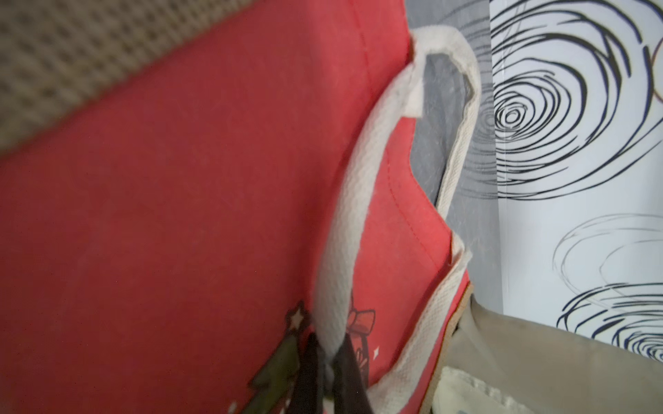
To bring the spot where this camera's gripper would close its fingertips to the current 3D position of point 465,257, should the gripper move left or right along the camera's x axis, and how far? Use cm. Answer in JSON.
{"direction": "right", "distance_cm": 11.0}

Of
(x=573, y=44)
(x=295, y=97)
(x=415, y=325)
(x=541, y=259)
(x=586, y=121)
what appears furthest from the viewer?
(x=541, y=259)

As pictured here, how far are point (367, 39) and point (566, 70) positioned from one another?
407 mm

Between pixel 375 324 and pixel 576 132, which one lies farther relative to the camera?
pixel 576 132

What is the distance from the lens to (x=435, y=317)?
167 millimetres

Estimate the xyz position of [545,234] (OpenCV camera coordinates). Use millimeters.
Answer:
(410, 45, 437)

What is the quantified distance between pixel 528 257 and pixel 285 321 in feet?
1.911

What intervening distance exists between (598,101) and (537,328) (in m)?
0.299

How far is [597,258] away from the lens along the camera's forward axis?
1.335ft

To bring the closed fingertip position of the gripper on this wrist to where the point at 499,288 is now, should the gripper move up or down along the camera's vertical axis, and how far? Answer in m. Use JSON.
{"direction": "down", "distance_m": 0.102}

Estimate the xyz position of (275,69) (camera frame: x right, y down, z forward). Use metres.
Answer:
(-0.014, -0.035, 0.062)

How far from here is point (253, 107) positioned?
61 millimetres

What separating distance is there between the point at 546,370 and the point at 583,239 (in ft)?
1.009

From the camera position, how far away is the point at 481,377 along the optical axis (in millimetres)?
216

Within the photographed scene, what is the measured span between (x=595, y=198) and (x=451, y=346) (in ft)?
1.157

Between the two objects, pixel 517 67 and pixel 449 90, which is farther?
pixel 517 67

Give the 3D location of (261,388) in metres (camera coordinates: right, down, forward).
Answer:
(-0.023, 0.058, 0.079)

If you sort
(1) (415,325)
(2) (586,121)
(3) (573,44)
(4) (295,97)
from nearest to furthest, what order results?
(4) (295,97) → (1) (415,325) → (3) (573,44) → (2) (586,121)

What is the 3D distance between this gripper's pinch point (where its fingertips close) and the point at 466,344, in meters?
0.239

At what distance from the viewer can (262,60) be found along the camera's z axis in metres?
0.060

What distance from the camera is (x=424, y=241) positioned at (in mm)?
156

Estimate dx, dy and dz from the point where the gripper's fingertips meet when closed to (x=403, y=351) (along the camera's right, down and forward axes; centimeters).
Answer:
(4.9, 3.7, 5.7)

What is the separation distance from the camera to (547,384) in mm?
218

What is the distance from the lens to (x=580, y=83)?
31.5 centimetres

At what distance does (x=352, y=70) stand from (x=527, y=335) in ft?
1.077

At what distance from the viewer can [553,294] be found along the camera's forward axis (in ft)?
1.594

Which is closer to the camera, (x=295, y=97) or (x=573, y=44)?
(x=295, y=97)
